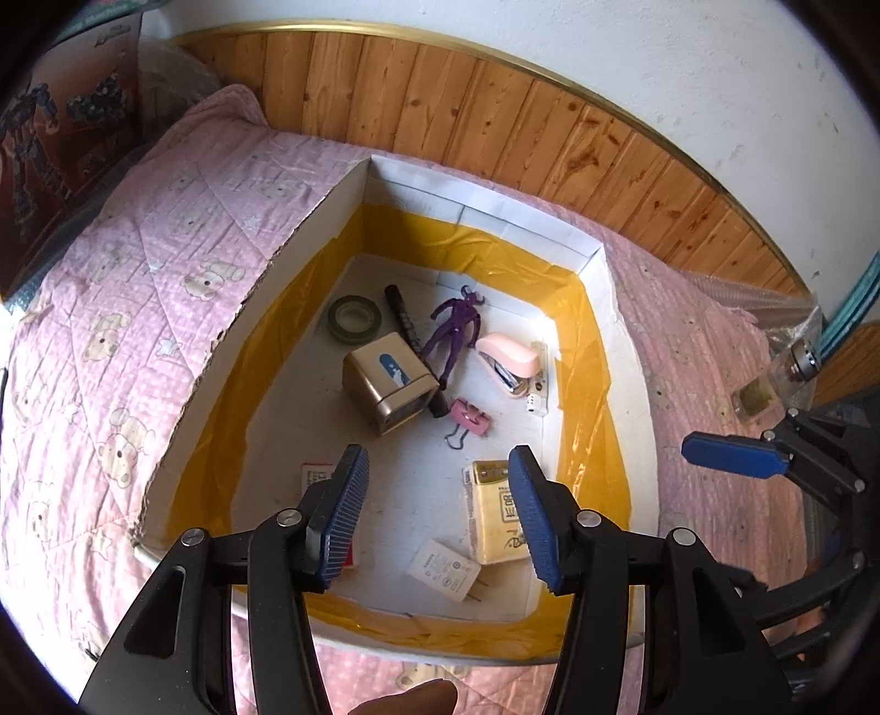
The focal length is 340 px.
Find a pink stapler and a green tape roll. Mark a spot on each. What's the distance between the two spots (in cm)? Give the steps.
Pink stapler: pixel (509, 361), depth ~ 27.7 cm
Green tape roll: pixel (352, 316), depth ~ 28.9 cm
Difference in the image plane ~ 13.9 cm
Depth difference = 28.9 - 27.7 = 1.2 cm
Distance = sqrt(difference in the image plane**2 + depth difference**2) = sqrt(13.9**2 + 1.2**2) = 14.0 cm
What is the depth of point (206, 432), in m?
0.132
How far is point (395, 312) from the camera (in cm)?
30.7
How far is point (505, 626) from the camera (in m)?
0.171
